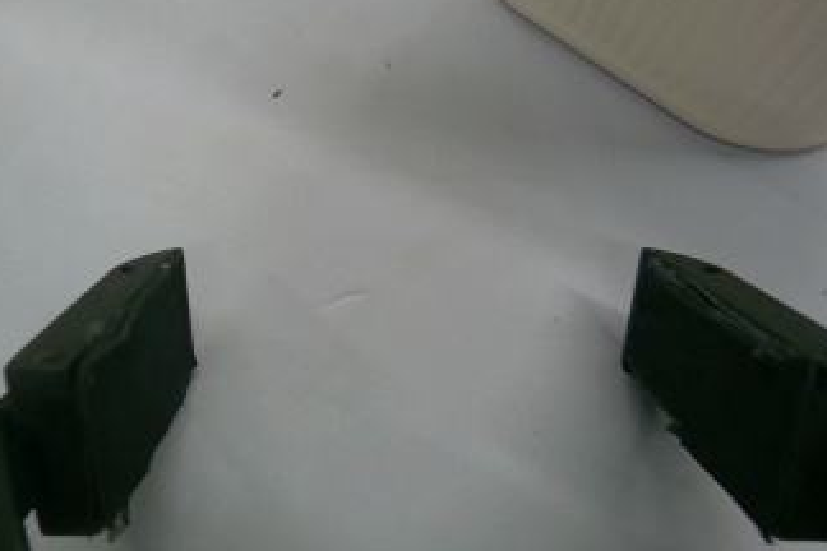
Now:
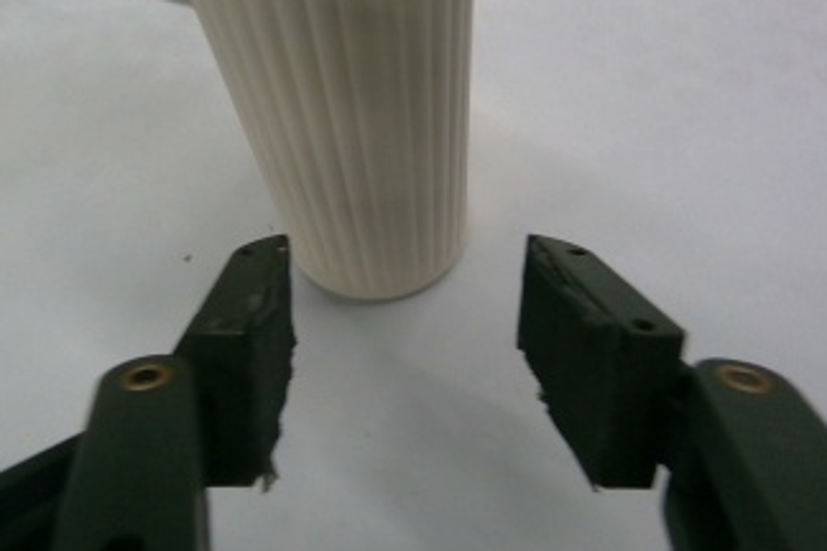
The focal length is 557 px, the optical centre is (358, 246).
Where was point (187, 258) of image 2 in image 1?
[277, 94]
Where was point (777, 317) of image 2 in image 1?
out of view
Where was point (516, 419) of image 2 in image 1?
hidden
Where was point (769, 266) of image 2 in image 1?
out of view
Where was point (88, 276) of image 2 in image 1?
[137, 109]
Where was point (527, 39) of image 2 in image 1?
out of view
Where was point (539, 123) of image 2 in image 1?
out of view
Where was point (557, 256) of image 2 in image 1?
on the gripper
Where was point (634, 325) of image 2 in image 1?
on the gripper
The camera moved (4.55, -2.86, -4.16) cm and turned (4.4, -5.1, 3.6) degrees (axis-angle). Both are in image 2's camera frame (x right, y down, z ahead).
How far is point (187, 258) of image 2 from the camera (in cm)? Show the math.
In image 1: (277, 94)
Lens distortion: small
Without the rotation = (277, 94) rotated by (-4.4, 5.1, -3.6) degrees = (320, 144)
Shift in x = 320 - 187 = 133 px
Pixels from centre = 320 - 358 = -38 px
Depth = (focal length * move right - pixels from centre * move ahead) / shift = (557 * 4.55 - (-38) * (-4.16)) / 133 = (2534.35 - 158.08) / 133 = 2376.27 / 133 = 17.9 cm
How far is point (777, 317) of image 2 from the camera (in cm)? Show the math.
In image 1: out of view, so can't triangulate
Depth ~ 14.5 cm
